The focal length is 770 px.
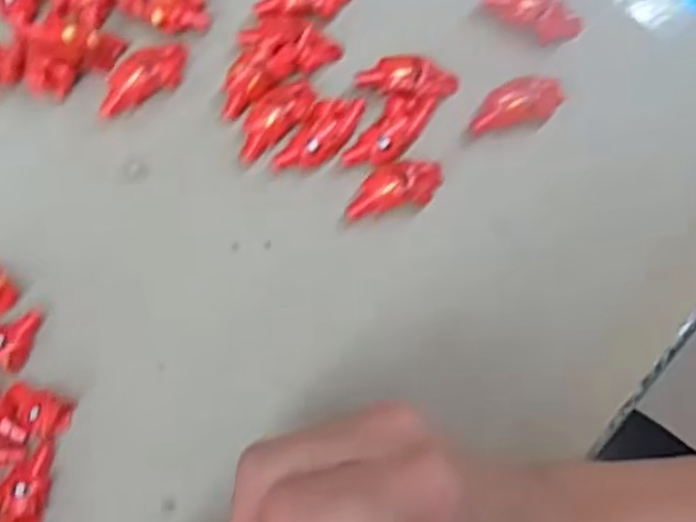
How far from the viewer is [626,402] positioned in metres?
0.322

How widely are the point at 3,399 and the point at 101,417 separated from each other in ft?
0.120

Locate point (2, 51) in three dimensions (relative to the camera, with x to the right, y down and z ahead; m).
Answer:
(-0.141, -0.086, 0.316)

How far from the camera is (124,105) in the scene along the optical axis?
12.43 inches

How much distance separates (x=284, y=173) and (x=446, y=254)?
74mm

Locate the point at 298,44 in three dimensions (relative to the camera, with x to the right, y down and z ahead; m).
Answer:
(-0.020, -0.089, 0.315)

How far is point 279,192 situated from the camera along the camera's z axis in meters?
0.314

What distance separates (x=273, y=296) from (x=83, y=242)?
81 mm

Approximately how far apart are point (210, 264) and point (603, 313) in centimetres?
16.5

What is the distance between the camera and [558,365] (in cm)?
31.9

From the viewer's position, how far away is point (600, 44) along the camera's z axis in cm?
33.3

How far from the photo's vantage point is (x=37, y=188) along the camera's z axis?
0.322m

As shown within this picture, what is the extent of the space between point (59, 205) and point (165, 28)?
8.5 cm

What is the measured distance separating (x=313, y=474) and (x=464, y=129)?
0.163 m

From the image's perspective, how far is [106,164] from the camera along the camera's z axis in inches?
12.63

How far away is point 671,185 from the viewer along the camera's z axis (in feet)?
1.091

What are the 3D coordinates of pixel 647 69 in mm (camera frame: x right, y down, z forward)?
(131, -84, 335)

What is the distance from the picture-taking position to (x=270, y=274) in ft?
1.029
